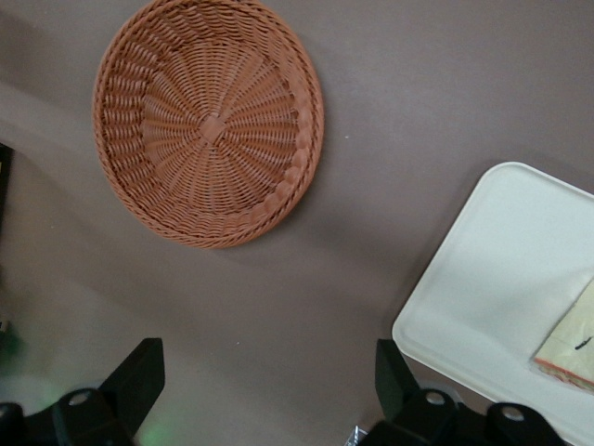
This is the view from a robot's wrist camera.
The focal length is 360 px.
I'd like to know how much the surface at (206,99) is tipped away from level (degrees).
4°
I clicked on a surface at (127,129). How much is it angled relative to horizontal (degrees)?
60°
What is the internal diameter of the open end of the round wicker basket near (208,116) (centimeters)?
27.4 cm
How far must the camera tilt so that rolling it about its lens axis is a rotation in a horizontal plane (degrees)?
17°
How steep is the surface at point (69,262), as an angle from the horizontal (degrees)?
0°
